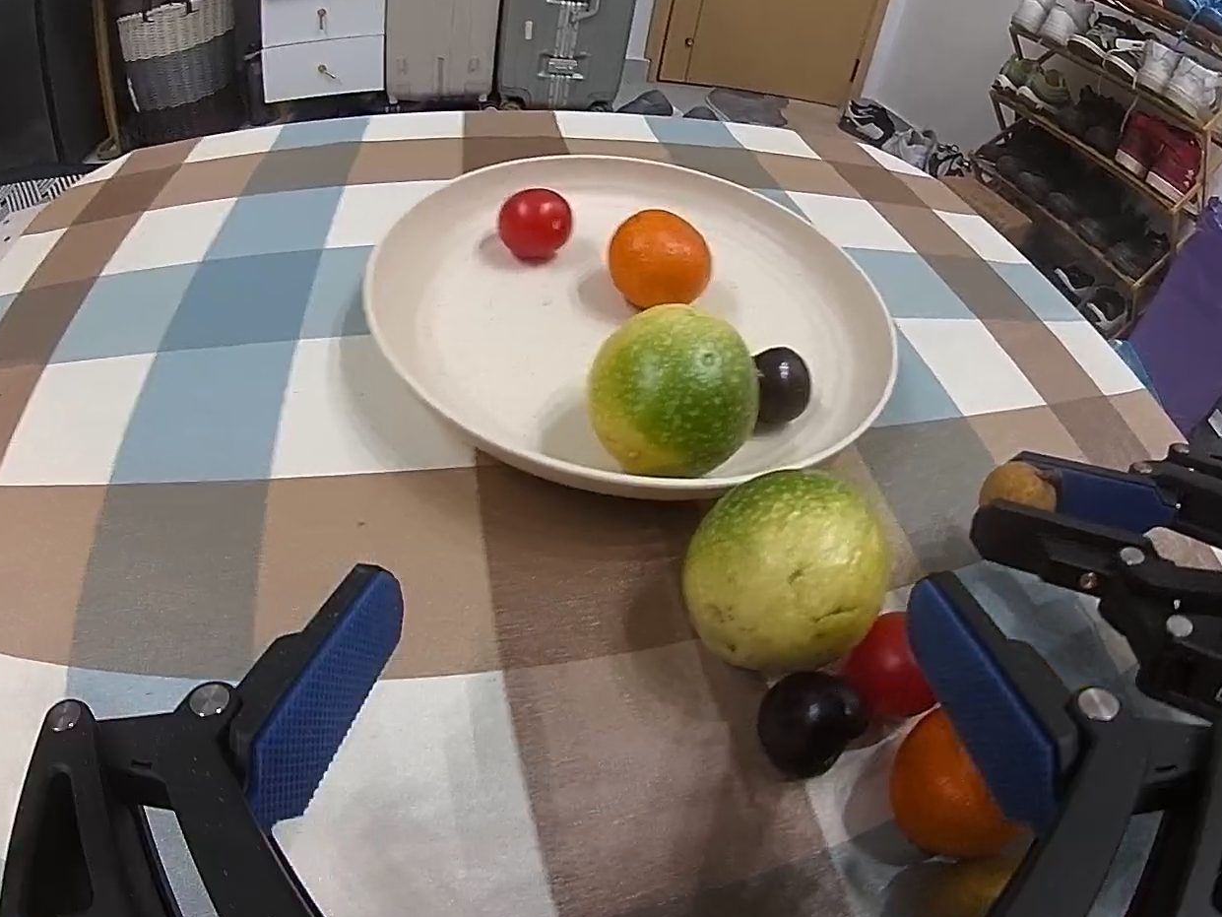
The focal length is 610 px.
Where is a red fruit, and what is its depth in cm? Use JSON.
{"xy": [535, 221], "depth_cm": 23.4}
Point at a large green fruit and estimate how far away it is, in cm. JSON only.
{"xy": [787, 562], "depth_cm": 12.0}
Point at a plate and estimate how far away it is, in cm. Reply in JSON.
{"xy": [491, 336], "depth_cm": 21.4}
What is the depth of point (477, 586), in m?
0.149
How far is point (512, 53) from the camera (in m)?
1.378
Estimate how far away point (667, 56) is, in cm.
196.5
